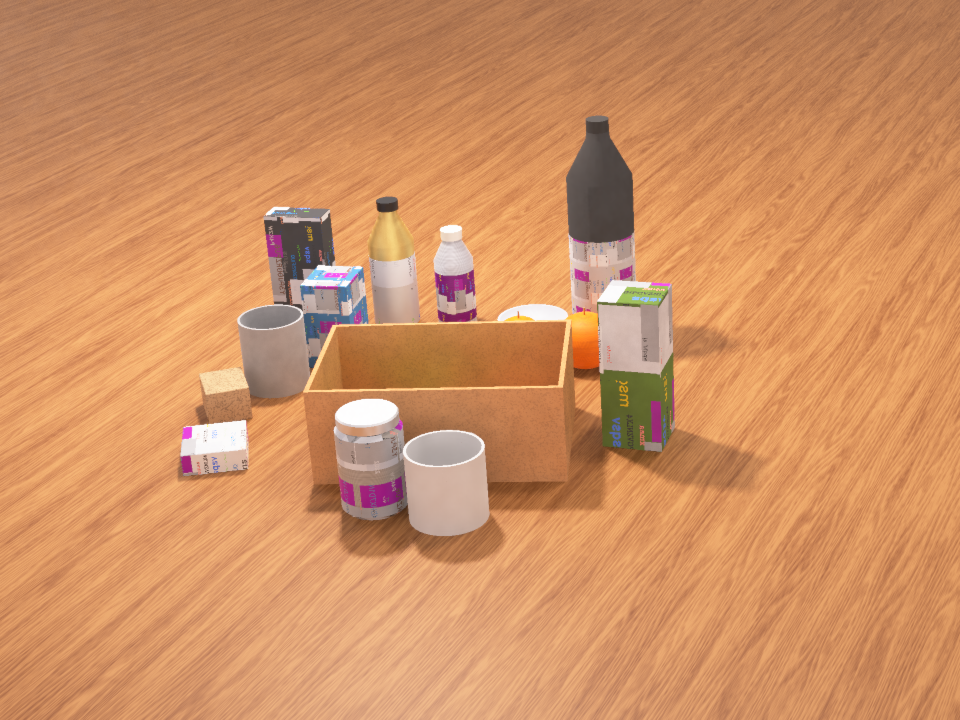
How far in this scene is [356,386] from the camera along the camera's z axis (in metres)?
2.218

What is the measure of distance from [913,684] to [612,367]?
22.84 inches

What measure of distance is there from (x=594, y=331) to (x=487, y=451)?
0.321 metres

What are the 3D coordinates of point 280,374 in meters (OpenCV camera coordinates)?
(-0.261, 0.019, 2.278)

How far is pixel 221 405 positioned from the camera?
221.9 cm

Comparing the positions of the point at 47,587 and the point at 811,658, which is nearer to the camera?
the point at 811,658

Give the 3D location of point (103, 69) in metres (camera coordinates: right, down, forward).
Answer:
(-0.867, -0.669, 4.019)

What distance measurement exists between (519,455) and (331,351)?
0.292 m

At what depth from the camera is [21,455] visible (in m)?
2.182

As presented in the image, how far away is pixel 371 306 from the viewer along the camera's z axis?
2565 mm

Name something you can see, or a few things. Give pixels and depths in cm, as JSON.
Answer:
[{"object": "box", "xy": [636, 365], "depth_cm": 204.1}, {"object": "jar", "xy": [370, 459], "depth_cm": 193.2}]

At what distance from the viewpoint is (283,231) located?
7.925ft

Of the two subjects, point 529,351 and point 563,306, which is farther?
point 563,306

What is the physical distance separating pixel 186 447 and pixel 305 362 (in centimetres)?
25.2

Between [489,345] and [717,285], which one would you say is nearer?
[489,345]

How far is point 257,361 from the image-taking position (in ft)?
7.459

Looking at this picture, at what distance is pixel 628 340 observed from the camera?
2.031 meters

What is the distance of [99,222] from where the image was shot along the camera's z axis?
3.003 meters
